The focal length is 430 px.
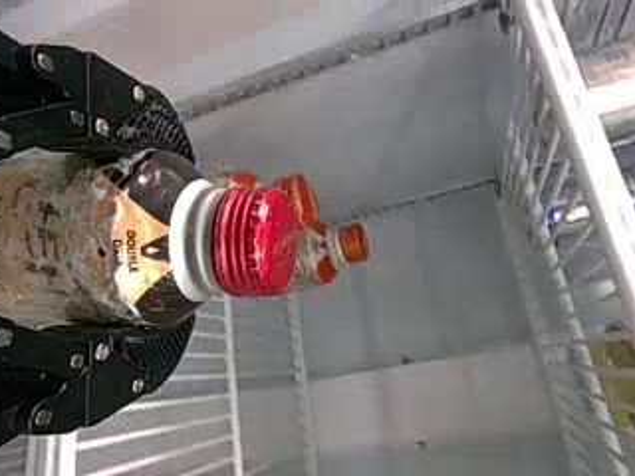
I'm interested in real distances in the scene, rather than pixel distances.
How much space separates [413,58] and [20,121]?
249mm

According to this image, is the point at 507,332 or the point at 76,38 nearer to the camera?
the point at 76,38

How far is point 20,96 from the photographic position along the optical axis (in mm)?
116

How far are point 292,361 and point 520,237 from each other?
307 mm

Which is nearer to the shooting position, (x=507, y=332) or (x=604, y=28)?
(x=604, y=28)

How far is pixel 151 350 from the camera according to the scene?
0.489ft

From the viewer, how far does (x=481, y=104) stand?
350 mm

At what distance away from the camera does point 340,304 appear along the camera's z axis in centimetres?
55.4

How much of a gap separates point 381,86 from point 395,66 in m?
0.021

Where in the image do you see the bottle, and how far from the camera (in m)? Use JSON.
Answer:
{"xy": [94, 238], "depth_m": 0.130}

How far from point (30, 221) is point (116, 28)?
160 millimetres

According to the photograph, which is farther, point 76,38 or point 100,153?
point 76,38

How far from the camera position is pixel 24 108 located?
11.3cm

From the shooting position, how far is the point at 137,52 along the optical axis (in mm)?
264

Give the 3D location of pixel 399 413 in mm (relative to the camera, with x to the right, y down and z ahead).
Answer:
(95, 203, 493)

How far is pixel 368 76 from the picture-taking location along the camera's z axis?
302mm

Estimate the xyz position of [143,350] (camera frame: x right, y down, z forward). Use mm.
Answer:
(-58, 37, 145)

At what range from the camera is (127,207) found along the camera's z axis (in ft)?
0.427
